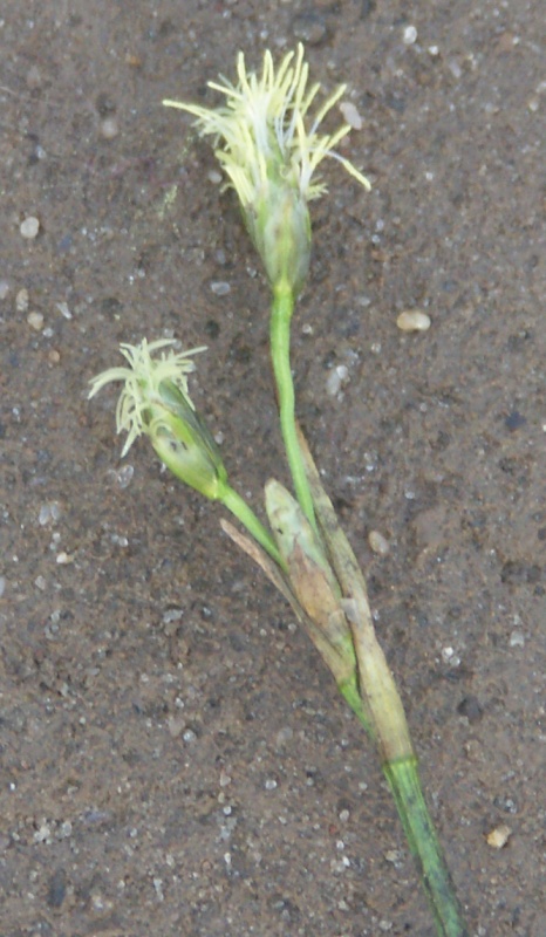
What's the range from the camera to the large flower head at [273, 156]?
9.5 cm
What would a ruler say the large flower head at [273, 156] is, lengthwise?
1.5 cm
